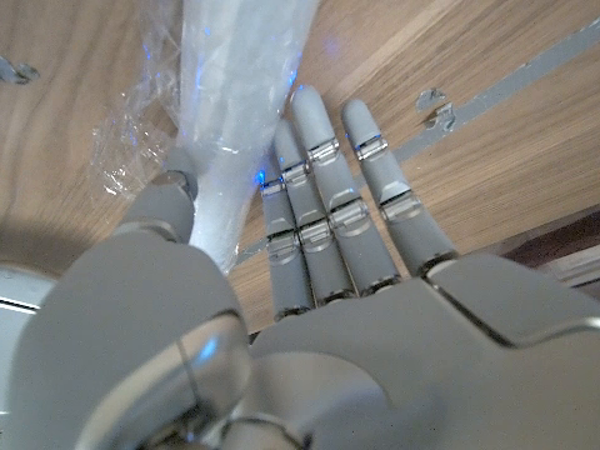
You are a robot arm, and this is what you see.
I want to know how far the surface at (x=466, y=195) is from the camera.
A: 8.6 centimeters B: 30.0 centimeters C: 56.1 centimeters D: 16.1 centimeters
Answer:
B
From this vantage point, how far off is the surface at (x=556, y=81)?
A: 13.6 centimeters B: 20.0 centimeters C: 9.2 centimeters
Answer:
B
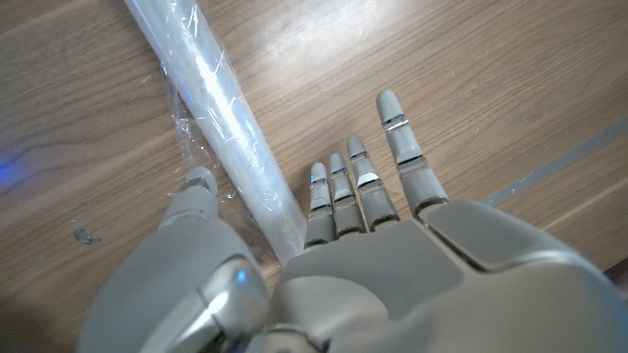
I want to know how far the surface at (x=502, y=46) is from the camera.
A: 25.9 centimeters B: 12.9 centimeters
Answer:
A
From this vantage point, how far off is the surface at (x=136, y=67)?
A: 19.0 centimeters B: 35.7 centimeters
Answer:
A
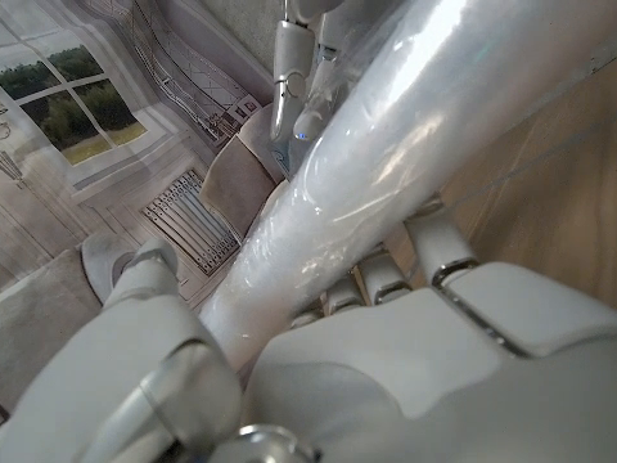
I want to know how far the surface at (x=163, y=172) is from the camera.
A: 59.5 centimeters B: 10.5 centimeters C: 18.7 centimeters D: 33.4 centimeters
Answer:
A
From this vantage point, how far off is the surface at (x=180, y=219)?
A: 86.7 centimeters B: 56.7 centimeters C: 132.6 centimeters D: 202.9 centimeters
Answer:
B
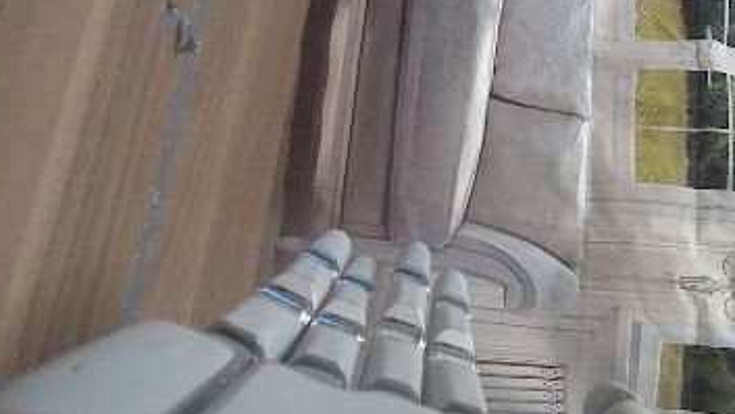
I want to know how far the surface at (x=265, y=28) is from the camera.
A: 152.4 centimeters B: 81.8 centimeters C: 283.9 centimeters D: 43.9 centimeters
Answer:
D
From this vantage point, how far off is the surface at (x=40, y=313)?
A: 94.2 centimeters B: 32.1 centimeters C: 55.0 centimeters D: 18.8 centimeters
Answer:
D
